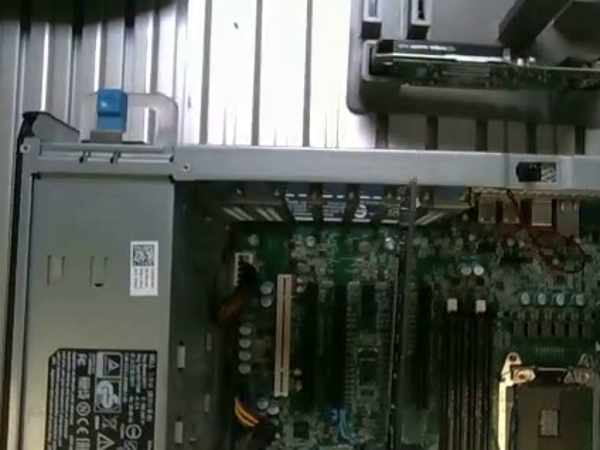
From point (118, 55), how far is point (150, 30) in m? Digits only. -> 0.032
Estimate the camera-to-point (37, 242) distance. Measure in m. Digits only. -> 0.270
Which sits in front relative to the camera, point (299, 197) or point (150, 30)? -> point (299, 197)
